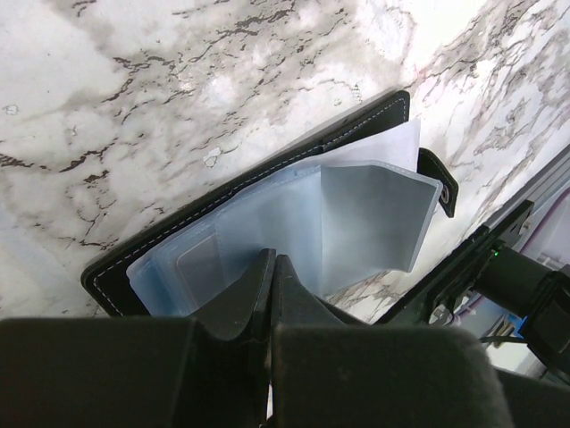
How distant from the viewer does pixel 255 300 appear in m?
0.091

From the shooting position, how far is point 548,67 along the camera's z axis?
272 mm

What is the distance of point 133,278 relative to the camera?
119 mm

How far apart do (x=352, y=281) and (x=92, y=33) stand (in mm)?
167

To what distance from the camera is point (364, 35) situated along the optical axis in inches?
5.56

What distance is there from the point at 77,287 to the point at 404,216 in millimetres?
136

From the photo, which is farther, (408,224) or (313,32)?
(408,224)

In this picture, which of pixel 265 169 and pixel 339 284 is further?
pixel 339 284

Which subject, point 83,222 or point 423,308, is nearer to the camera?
point 83,222

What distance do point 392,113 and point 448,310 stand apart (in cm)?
30.7

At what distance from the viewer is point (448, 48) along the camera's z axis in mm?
180

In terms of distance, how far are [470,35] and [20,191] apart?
214 millimetres

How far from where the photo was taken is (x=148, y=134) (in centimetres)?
10.7

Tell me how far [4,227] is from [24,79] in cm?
4.0

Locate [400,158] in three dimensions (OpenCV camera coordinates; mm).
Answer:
(56, -27, 169)

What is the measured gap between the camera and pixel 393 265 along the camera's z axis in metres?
0.192

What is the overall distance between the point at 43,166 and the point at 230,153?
58mm

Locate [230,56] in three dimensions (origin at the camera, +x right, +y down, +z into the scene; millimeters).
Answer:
(-17, -50, 111)

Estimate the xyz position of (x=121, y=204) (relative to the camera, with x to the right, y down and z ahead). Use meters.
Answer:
(-0.052, -0.003, 0.111)

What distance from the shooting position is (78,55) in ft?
0.285

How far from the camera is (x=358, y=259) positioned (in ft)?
0.632

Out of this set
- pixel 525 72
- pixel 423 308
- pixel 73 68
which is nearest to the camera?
pixel 73 68

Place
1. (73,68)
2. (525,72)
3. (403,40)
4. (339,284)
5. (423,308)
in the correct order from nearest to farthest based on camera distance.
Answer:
(73,68) → (403,40) → (339,284) → (525,72) → (423,308)
